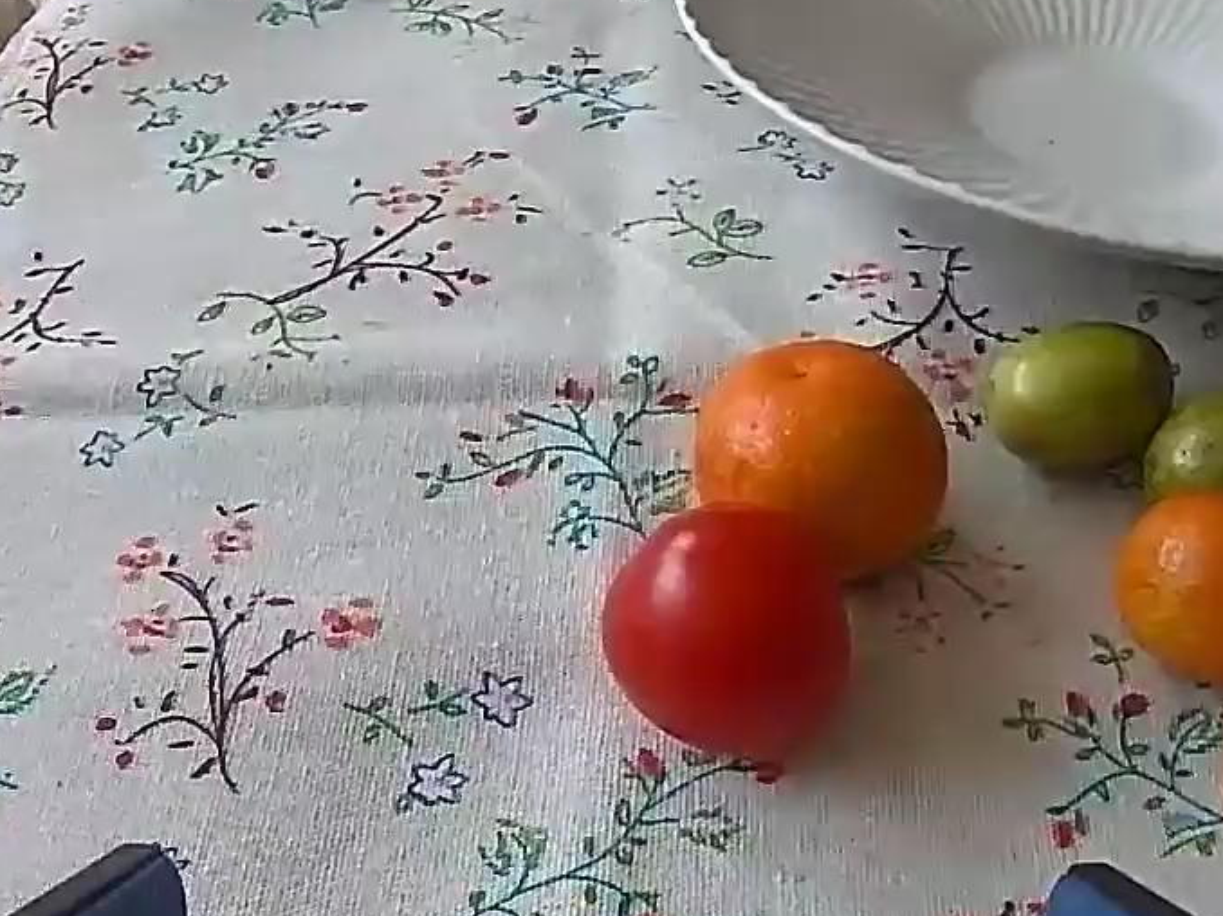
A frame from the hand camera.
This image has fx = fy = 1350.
Input: The white plate and the red tomato: which of them is farther from the lens?
Output: Probably the white plate.
Input: Quick check: width of the red tomato? Measure in centimetres. Roughly is fine.
Output: 4 cm or so.
